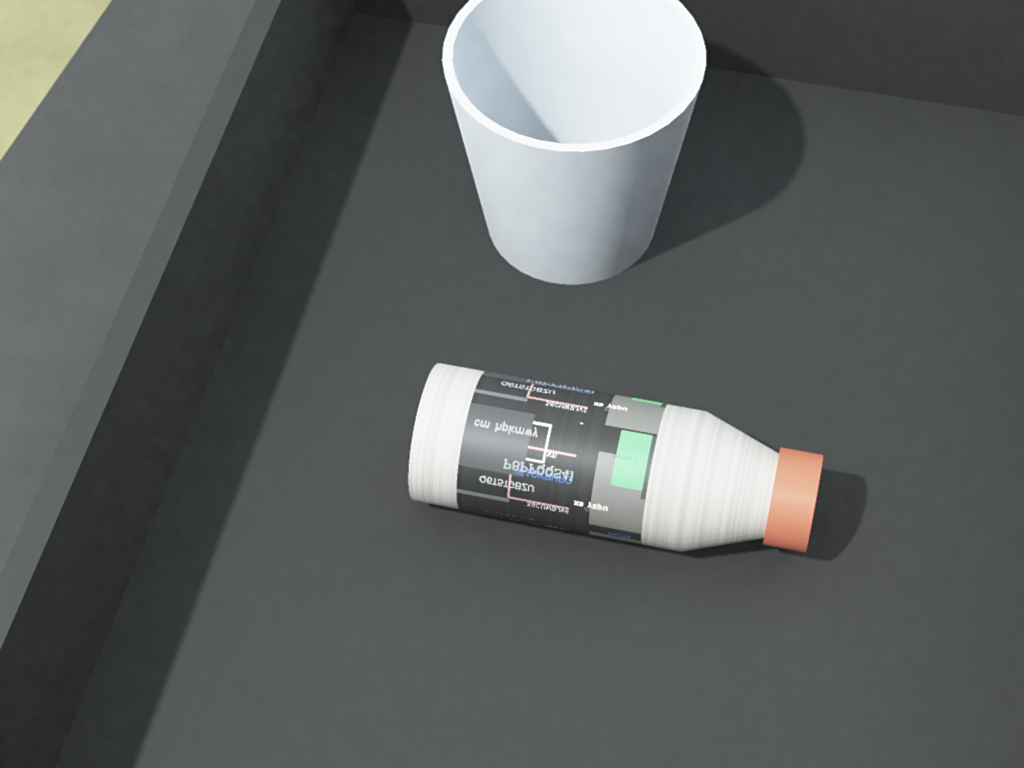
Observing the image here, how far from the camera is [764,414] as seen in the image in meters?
0.657

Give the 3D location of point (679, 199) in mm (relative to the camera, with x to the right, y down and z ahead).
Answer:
(59, -65, 713)

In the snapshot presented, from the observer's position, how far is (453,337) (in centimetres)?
67.8

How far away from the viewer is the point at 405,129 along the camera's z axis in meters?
0.735

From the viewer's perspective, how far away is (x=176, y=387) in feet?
2.084

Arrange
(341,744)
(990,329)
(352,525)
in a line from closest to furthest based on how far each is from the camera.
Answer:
(341,744), (352,525), (990,329)

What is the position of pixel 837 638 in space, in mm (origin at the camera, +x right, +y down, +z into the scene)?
(98, 77, 608)

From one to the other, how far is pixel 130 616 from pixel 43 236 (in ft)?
0.534

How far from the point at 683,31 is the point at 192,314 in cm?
18.3

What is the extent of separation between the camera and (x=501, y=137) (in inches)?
24.57

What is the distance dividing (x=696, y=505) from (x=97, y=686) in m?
0.187

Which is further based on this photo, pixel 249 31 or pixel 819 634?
pixel 249 31

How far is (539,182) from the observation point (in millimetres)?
637

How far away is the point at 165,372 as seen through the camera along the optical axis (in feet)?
2.040

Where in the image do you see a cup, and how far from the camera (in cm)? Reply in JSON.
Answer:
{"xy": [573, 99], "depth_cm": 70.3}

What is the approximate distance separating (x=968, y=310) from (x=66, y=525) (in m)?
0.311

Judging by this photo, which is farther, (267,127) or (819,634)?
(267,127)

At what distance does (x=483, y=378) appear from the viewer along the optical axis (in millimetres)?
616
